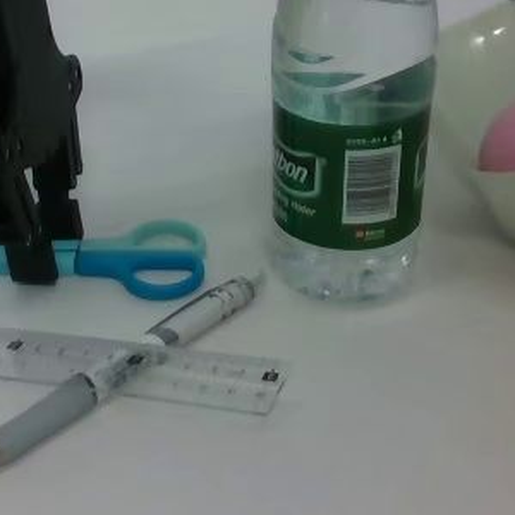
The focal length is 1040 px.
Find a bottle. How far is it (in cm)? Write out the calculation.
Position in the image: (354, 36)
Opposite edges: (273, 54), (433, 62)
Size in the image = sqrt((433 - 273)^2 + (62 - 54)^2) = 160 px
Real size ≈ 5.7 cm
Distance = focal length * real size / size in the image = 1040 * 5.7 / 160 = 37.0 cm
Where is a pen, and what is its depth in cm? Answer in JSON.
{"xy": [83, 392], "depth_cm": 36.6}
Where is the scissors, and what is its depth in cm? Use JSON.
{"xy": [121, 258], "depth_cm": 44.3}
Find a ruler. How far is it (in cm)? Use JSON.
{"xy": [174, 375], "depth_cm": 38.3}
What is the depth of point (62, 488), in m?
0.34
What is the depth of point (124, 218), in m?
0.48
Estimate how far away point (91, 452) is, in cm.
35.2
